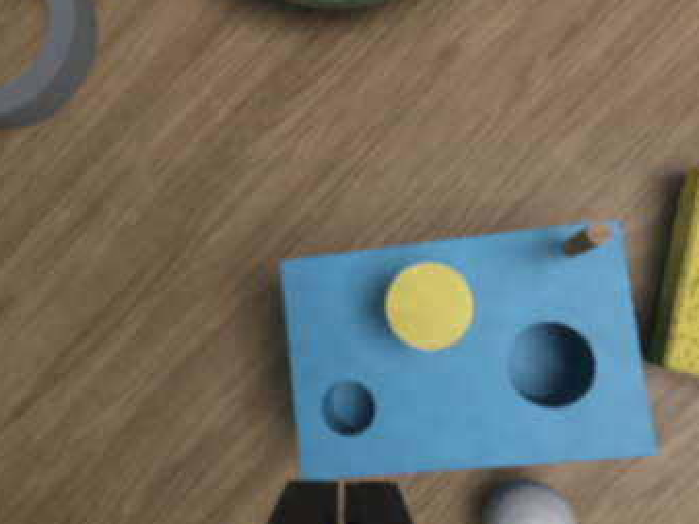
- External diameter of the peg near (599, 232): 7 millimeters
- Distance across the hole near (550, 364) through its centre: 33 millimeters
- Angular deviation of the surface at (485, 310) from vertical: 90°
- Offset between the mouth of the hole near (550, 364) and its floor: 38 millimeters
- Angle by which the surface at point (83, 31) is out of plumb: 2°
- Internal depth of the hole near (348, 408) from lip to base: 25 millimeters
